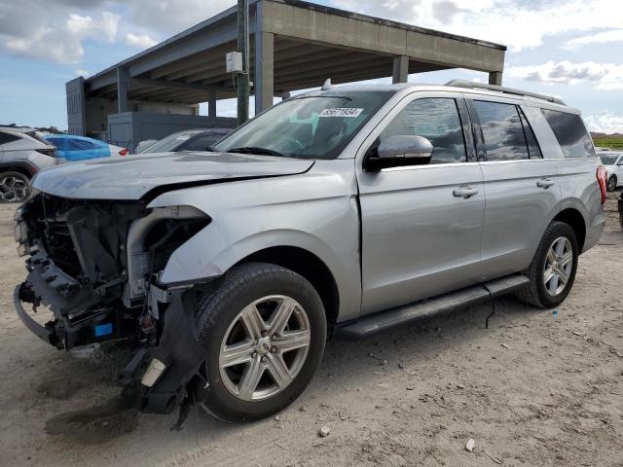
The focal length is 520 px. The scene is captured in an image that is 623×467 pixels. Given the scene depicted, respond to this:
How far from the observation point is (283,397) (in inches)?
114

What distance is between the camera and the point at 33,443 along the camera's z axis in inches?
104

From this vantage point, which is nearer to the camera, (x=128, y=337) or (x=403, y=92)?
(x=128, y=337)

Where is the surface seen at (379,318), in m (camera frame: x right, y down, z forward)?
(0.43, 0.54, 3.31)

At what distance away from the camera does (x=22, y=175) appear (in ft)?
38.3

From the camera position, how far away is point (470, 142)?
3855 mm

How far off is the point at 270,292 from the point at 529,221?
2.55 metres

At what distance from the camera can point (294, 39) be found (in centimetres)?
1577

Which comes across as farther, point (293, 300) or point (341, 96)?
point (341, 96)

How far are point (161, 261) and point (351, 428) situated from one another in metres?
1.35

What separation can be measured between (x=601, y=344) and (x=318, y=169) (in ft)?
9.00

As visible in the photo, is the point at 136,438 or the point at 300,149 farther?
the point at 300,149

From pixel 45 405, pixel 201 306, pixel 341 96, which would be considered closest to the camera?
pixel 201 306

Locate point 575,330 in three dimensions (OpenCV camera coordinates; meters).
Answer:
(2.21, 0.81, 4.36)

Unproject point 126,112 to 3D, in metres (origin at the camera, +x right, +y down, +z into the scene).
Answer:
(-9.18, -6.00, 25.84)

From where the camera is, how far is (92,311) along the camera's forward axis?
2.66 meters

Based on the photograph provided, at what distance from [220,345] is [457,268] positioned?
1.90m

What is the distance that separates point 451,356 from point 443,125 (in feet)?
5.46

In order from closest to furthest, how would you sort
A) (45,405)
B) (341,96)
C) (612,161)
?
(45,405)
(341,96)
(612,161)

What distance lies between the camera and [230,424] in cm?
283

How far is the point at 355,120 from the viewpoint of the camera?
3355 mm

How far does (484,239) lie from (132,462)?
2741 mm

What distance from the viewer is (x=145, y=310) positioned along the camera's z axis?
257 cm
